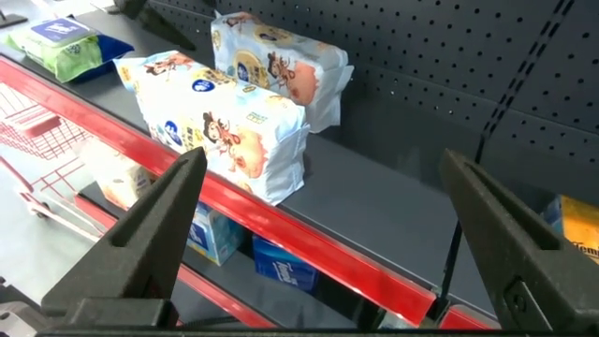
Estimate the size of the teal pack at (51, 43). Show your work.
Actual size ≈ 16.3 cm
Edges: (20, 29), (110, 70)
Size in the image = sqrt((110 - 20)^2 + (70 - 29)^2) = 99 px
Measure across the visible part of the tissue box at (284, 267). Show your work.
Actual size ≈ 14.8 cm
Edges: (253, 252), (315, 283)
Size in the image = sqrt((315 - 253)^2 + (283 - 252)^2) = 69 px
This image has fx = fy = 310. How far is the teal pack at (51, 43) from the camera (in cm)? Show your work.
Distance = focal length * actual size / size in the image = 310 * 16.3 / 99 = 51.0 cm
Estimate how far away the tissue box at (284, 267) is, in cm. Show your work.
Distance = focal length * actual size / size in the image = 310 * 14.8 / 69 = 66.5 cm
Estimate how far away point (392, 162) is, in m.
0.41
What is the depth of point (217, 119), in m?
0.30
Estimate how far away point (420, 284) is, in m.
0.30
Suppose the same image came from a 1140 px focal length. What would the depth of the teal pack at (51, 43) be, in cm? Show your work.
Distance = focal length * actual size / size in the image = 1140 * 16.3 / 99 = 187.7 cm
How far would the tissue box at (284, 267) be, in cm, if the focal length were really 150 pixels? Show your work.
Distance = focal length * actual size / size in the image = 150 * 14.8 / 69 = 32.2 cm
